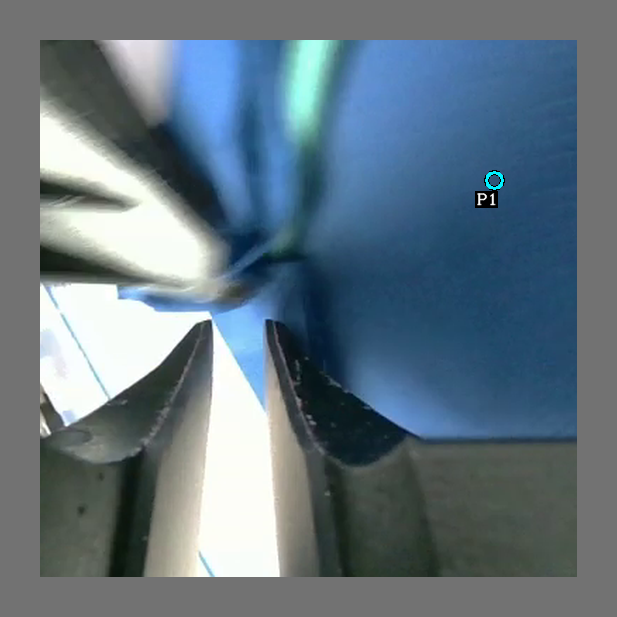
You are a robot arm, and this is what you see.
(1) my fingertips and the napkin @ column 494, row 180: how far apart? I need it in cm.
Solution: 7.7 cm.
